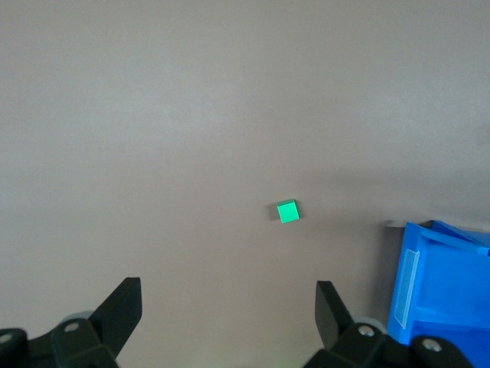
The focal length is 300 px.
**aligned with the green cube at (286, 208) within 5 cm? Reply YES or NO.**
NO

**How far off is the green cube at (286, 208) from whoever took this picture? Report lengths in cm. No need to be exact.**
57 cm

